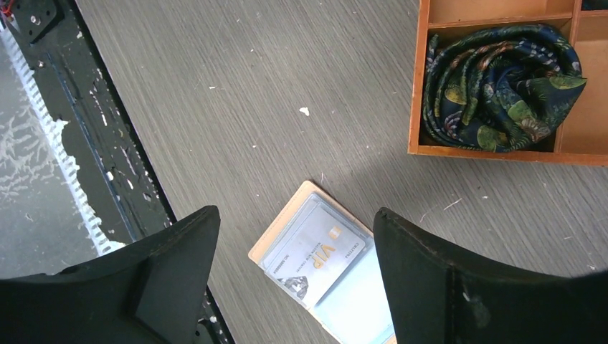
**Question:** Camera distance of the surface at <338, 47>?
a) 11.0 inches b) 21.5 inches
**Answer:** a

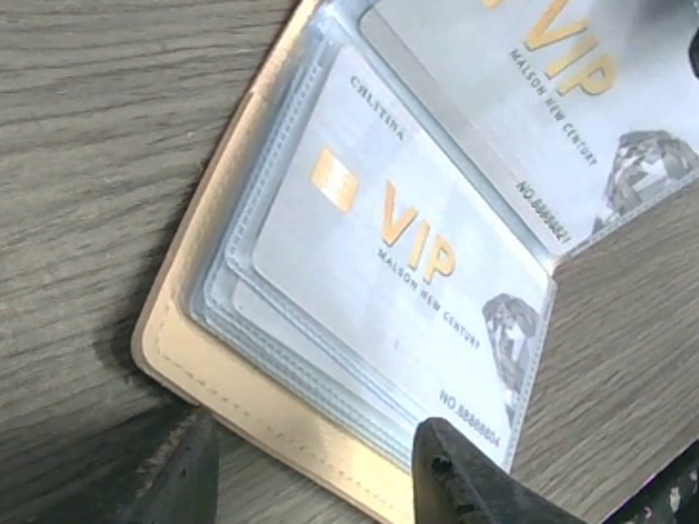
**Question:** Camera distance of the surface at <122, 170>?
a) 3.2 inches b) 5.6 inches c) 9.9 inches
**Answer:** b

